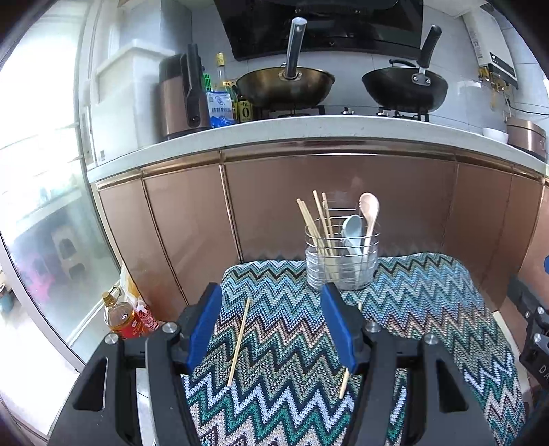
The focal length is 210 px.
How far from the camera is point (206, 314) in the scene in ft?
0.299

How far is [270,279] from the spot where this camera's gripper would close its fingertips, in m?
0.356

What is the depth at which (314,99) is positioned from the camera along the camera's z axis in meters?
0.570

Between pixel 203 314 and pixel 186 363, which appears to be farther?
pixel 203 314

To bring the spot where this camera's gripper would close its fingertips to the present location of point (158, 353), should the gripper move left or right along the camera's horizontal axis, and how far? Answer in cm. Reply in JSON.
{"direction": "left", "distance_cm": 4.1}

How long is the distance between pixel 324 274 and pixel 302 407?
0.252 m

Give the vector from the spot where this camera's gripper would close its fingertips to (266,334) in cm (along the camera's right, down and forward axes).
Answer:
(-0.9, 14.8, 21.1)

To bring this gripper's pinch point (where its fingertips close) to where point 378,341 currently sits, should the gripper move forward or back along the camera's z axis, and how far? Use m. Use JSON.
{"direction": "back", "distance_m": 0.065}

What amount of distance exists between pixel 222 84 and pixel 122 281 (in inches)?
36.44

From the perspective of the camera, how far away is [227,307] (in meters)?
0.394

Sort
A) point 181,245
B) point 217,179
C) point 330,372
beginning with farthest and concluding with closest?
point 181,245 > point 217,179 > point 330,372

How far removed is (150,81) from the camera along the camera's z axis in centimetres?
42.7

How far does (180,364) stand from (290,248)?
0.474 metres

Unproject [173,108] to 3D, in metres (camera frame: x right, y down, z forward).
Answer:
(-0.261, -0.325, 0.446)

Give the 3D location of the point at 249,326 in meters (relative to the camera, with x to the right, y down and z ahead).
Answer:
(-0.042, 0.176, 0.361)

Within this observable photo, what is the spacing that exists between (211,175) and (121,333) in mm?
764

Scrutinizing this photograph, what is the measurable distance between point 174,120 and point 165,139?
0.202ft

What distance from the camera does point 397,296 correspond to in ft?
1.192

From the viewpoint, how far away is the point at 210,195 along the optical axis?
0.495 m

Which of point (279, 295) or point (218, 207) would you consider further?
point (218, 207)

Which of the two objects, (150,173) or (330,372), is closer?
(330,372)

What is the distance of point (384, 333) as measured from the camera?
6.9 cm

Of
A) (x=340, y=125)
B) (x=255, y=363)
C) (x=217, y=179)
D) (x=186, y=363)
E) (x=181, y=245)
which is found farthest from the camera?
(x=181, y=245)

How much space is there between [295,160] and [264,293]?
0.947ft

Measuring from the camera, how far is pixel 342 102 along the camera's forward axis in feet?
2.624

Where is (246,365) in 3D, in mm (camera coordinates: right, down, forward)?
(-41, 215, 287)

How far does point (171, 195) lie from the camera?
51.4cm
